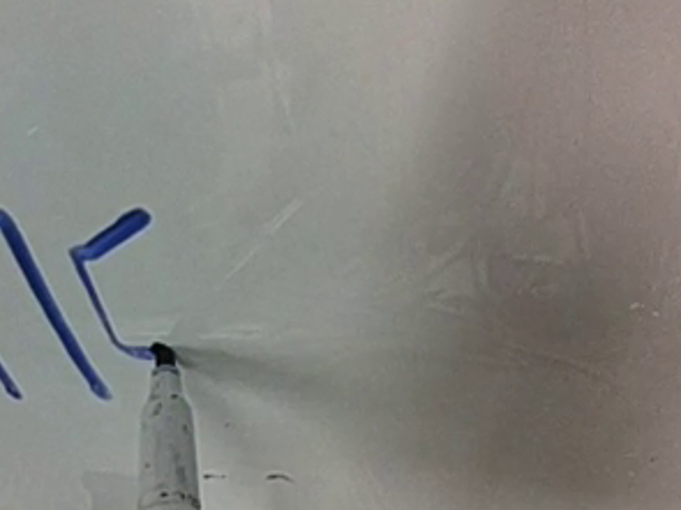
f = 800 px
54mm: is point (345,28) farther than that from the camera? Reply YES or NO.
YES.

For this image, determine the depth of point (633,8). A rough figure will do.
92mm.

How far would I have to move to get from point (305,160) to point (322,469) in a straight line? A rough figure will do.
62mm.

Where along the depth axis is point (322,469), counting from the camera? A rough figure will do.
142mm.

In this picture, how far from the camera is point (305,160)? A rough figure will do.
108mm.

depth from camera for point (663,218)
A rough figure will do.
107mm.

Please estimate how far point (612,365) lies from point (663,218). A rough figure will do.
27mm.

